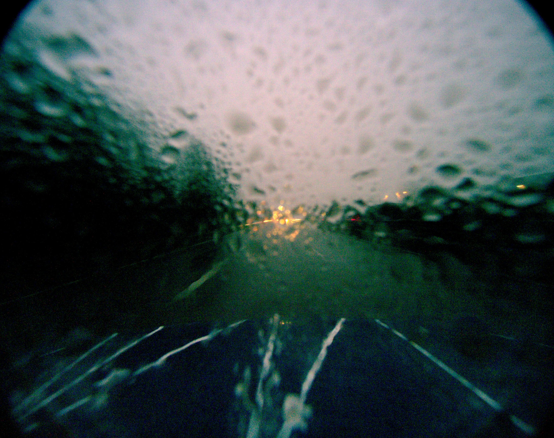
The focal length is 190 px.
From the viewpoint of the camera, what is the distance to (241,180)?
36.0 metres

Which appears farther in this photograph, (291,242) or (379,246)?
(291,242)

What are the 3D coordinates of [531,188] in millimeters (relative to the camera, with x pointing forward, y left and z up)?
(53784, -70006, 9064)

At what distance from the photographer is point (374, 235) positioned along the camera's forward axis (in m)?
14.7

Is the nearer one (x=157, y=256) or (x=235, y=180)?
(x=157, y=256)

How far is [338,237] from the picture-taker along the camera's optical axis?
594 inches

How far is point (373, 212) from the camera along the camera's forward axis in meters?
42.9

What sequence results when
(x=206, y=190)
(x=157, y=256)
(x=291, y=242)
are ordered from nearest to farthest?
(x=157, y=256) < (x=291, y=242) < (x=206, y=190)

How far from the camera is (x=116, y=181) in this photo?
1242 centimetres

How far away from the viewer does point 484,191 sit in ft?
75.3

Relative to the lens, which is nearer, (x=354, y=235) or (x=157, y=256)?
(x=157, y=256)

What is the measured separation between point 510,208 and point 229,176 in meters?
33.9

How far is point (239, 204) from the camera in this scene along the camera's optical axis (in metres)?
52.5

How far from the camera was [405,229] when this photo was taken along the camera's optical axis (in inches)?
437

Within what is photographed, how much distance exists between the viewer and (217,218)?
112ft

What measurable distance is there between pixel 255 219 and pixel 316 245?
215ft

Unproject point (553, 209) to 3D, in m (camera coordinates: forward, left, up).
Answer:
(14.61, -20.70, 0.84)

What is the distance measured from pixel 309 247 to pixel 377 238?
4.64 m

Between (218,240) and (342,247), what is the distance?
10.9m

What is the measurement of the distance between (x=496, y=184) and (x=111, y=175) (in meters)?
90.4

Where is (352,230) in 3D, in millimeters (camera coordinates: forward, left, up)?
(18780, -7234, -916)

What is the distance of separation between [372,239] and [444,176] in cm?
2120

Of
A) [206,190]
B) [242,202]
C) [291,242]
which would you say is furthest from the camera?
[242,202]
